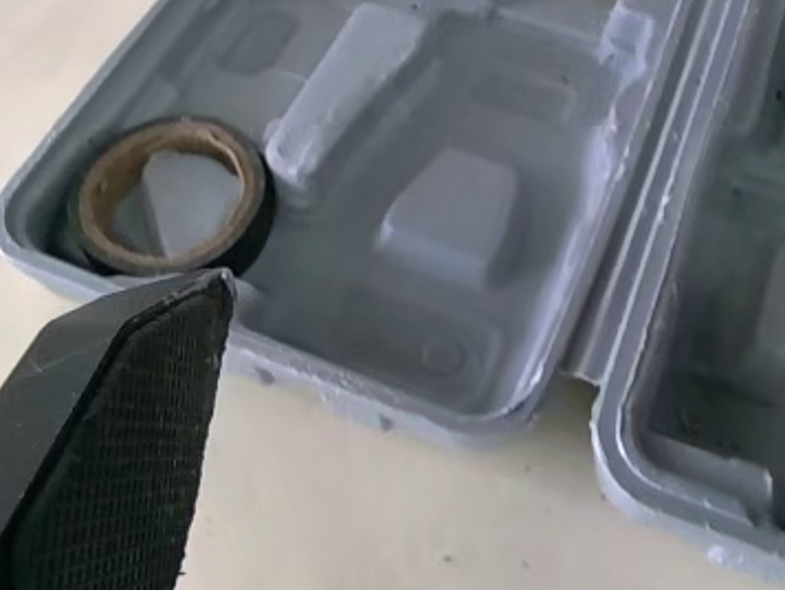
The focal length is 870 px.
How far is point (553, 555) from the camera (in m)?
0.158
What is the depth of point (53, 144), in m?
0.186
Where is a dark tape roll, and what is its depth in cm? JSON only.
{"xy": [115, 170], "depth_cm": 19.2}
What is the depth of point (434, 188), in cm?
19.5
